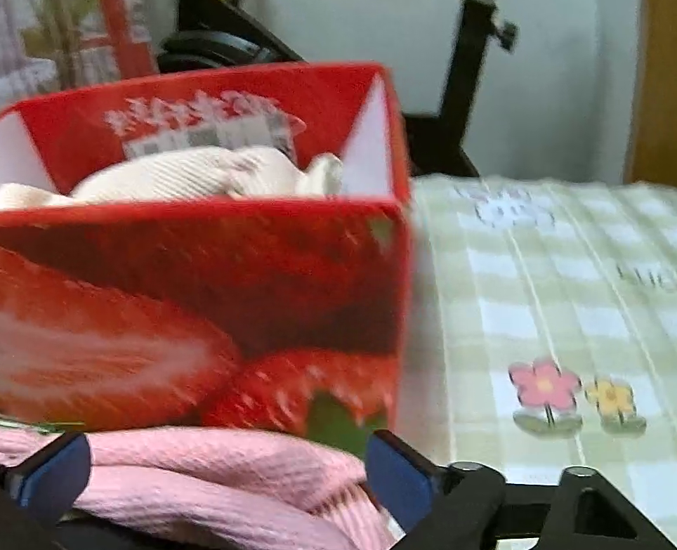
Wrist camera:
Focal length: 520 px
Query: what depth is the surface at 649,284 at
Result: Roughly 0.340 metres.
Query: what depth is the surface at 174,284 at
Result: Roughly 0.174 metres.
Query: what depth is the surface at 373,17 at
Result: Roughly 1.146 metres.
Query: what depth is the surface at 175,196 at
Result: Roughly 0.310 metres.
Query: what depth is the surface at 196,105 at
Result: Roughly 0.361 metres.
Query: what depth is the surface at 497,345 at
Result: Roughly 0.292 metres.
